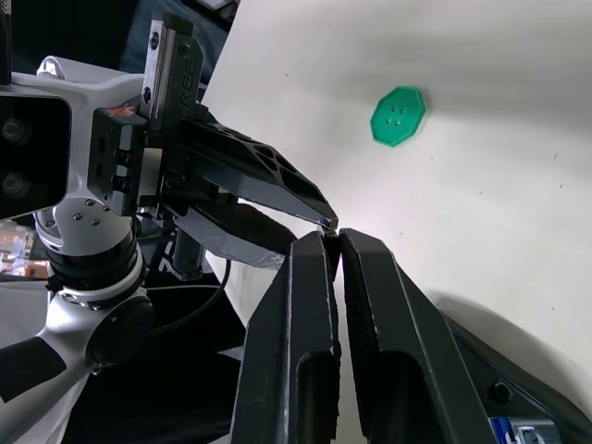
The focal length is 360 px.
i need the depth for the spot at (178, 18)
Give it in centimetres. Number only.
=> 13
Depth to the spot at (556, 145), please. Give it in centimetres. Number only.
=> 19
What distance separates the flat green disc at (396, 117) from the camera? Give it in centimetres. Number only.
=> 27
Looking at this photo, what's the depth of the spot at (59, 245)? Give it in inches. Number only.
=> 9
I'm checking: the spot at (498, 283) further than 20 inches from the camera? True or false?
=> false
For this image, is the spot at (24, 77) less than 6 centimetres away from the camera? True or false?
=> false
